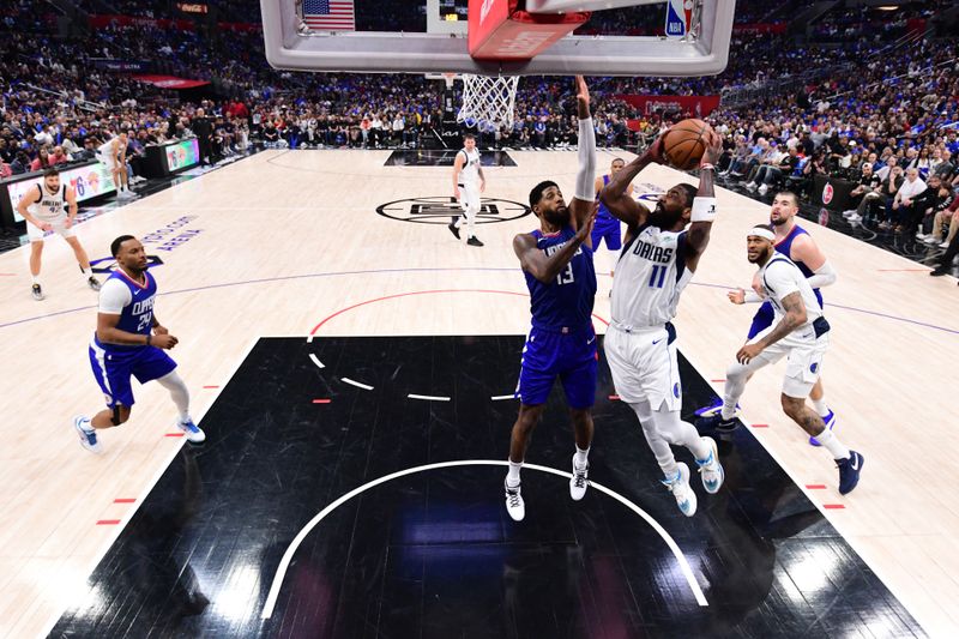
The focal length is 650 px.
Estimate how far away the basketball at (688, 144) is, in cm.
327.7
